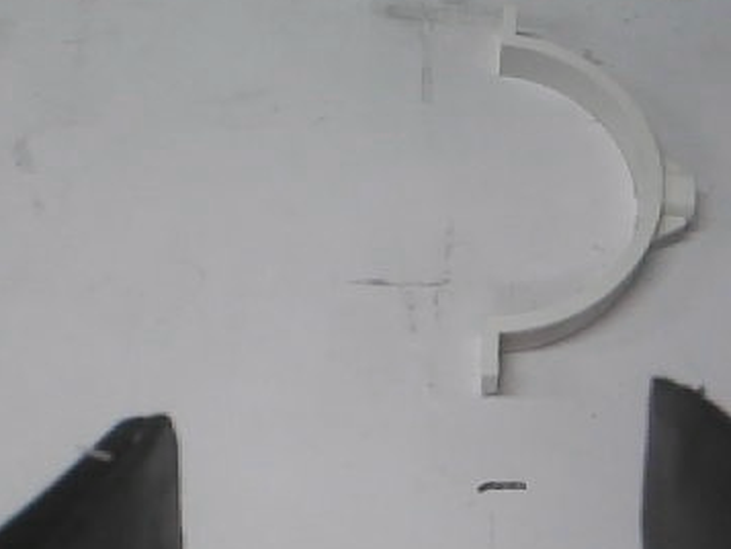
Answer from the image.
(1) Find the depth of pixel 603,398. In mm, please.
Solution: 345
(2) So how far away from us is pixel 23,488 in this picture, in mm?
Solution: 346
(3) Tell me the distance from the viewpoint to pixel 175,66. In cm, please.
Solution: 41
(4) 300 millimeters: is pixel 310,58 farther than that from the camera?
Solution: yes
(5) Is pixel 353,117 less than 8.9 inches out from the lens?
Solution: no
